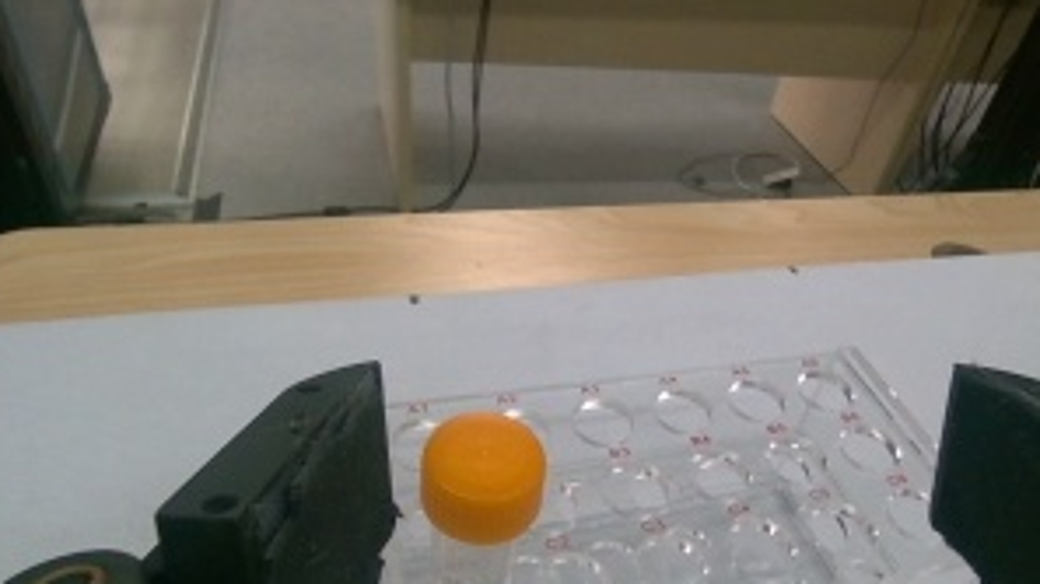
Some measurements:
width across the orange cap = 2 cm.
estimated depth of the orange cap = 13 cm.
